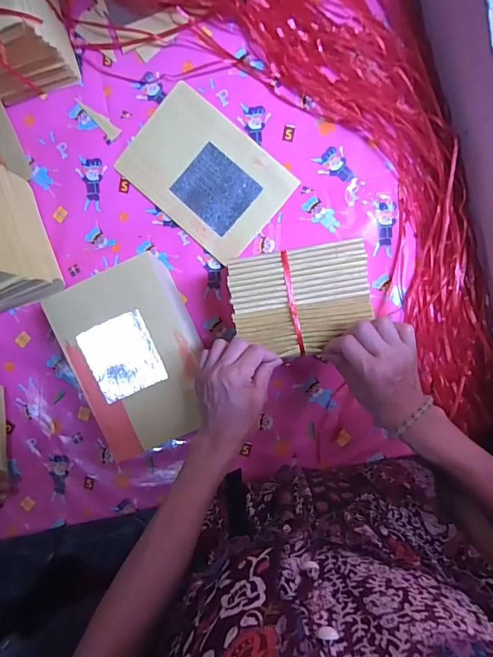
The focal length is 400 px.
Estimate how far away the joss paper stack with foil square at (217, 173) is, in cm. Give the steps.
Endpoints: (145, 123), (265, 226)
True size ~ 22.9 cm
Size in the image = sqrt((265 - 145)**2 + (226 - 123)**2) = 158 px
Distance from the camera = focal length * true size / size in the image = 400 * 22.9 / 158 = 58.0 cm
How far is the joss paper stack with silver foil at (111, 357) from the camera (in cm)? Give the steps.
Endpoints: (98, 273), (176, 439)
True size ~ 23.4 cm
Size in the image = sqrt((176 - 98)**2 + (439 - 273)**2) = 183 px
Distance from the camera = focal length * true size / size in the image = 400 * 23.4 / 183 = 51.1 cm
